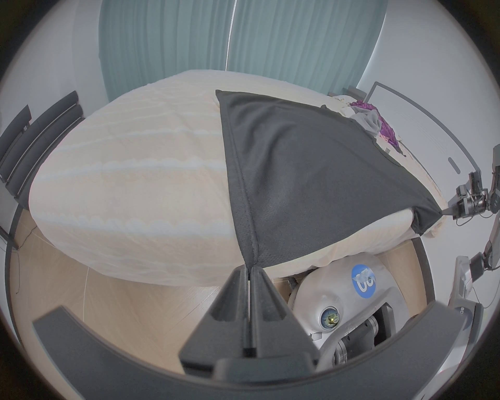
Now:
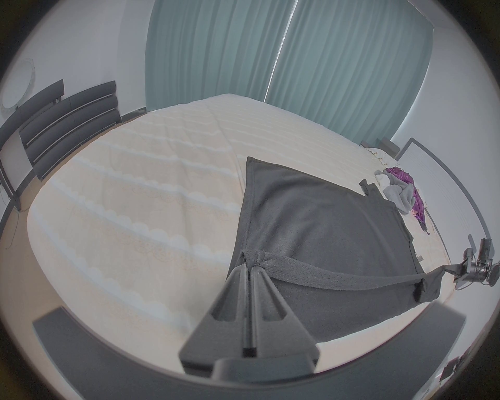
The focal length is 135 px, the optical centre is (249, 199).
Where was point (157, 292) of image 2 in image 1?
[167, 152]
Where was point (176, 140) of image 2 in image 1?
[159, 97]
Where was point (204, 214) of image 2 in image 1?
[195, 118]
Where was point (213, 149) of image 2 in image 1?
[191, 95]
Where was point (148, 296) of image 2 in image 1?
[160, 156]
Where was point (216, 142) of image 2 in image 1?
[192, 92]
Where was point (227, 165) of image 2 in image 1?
[205, 100]
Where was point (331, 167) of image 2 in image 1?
[293, 100]
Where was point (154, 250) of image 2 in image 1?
[161, 136]
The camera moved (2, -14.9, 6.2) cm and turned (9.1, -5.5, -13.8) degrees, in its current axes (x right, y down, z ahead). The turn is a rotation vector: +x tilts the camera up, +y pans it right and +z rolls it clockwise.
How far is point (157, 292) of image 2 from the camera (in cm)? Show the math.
In image 1: (167, 152)
Lens distortion: too large to triangulate
Depth by eye ≈ 10.4 cm
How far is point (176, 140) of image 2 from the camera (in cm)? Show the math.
In image 1: (159, 97)
Lens distortion: too large to triangulate
Depth by eye ≈ 29.0 cm
